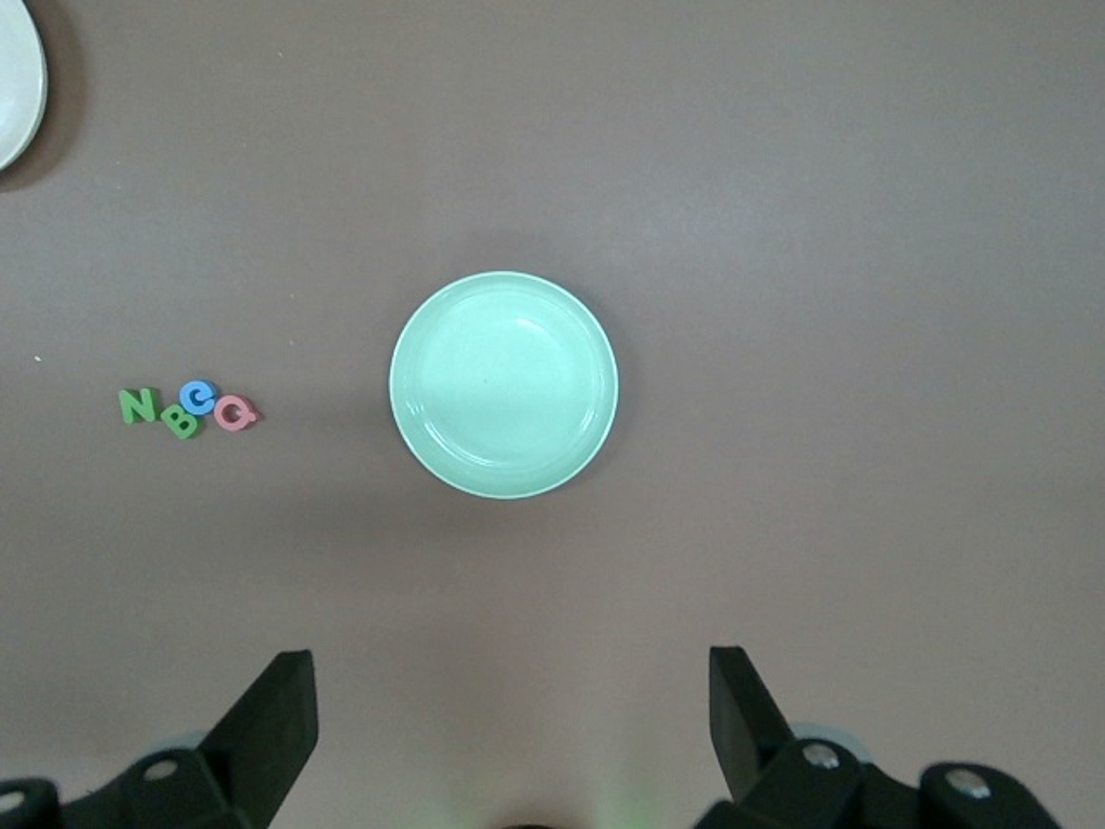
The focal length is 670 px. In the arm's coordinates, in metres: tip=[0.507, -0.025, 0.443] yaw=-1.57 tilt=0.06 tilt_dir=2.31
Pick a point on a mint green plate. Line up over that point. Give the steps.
Mint green plate: pixel (505, 370)
Where the gripper would land: (562, 406)
Error right in the image ≈ -0.051 m
Error up in the image ≈ 0.033 m
Image right, in the arm's axes = (cos(yaw), sin(yaw)) = (cos(-1.57), sin(-1.57)) = (0.001, -1.000)
Image up, in the arm's axes = (-sin(yaw), cos(yaw)) = (1.000, 0.001)
Move = error right × image right + error up × image up = -0.051 × (0.001, -1.000) + 0.033 × (1.000, 0.001) = (0.033, 0.051) m
New position = tip + move = (0.507, -0.025) + (0.033, 0.051) = (0.540, 0.026) m
Length of the move = √(0.033² + 0.051²) = 0.061 m
Already lined up (within 0.02 m)? 0.061 ≥ 0.02, so no
